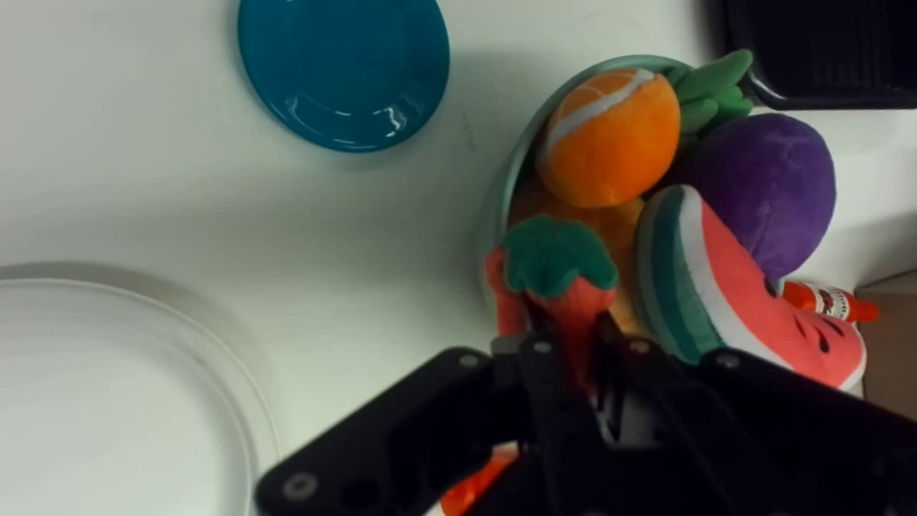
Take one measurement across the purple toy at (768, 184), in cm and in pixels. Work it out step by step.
Actual size ~ 6.4 cm
Opposite edges: (711, 132), (823, 235)
Apparent size = sqrt((823 - 711)**2 + (235 - 132)**2) = 152 px
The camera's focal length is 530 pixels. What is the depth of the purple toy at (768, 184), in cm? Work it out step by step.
Distance = focal length * actual size / apparent size = 530 * 6.4 / 152 = 22.3 cm
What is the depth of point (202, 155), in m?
0.228
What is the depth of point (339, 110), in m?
0.248
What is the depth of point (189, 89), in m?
0.226
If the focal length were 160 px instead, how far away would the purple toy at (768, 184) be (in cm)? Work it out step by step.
Distance = focal length * actual size / apparent size = 160 * 6.4 / 152 = 6.7 cm
